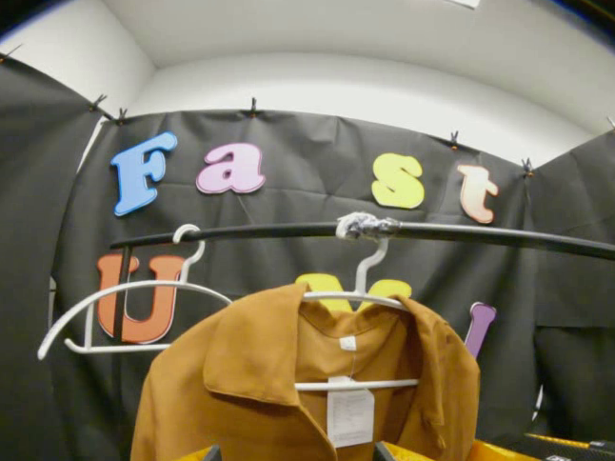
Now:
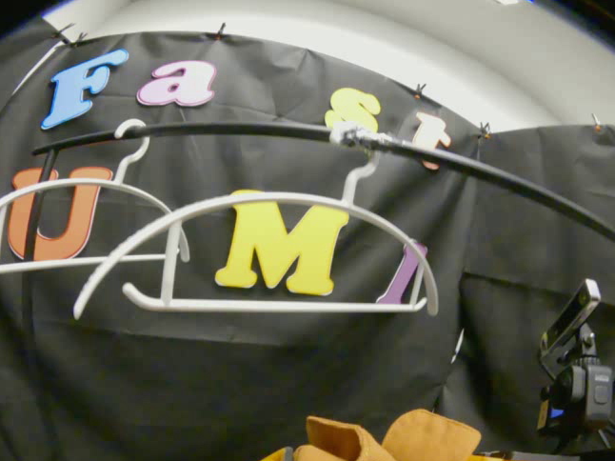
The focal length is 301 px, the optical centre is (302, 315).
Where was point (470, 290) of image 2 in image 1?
[545, 343]
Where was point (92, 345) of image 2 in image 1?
hidden
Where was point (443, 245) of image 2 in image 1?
[511, 300]
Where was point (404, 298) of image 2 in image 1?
[479, 360]
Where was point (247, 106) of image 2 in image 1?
[297, 187]
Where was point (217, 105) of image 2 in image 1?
[270, 189]
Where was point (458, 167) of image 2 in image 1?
[464, 238]
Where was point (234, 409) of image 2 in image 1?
out of view
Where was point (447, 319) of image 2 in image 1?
[525, 375]
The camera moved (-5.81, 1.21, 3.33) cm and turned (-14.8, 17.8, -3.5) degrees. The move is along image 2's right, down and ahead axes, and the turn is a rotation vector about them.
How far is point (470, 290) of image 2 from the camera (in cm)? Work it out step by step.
Same point in image 1: (545, 343)
Lens distortion: too large to triangulate
Estimated depth ~ 93.7 cm
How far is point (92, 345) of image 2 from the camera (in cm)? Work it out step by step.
Same point in image 1: hidden, so can't triangulate
Estimated depth ~ 59.9 cm
